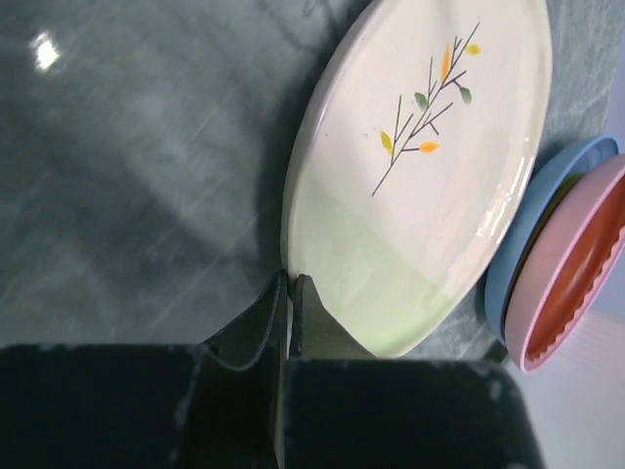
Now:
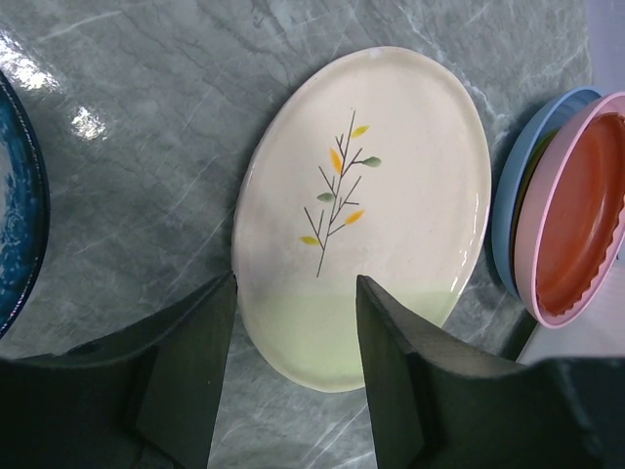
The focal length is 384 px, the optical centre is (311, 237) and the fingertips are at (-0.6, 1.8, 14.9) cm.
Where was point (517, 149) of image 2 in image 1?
[542, 178]
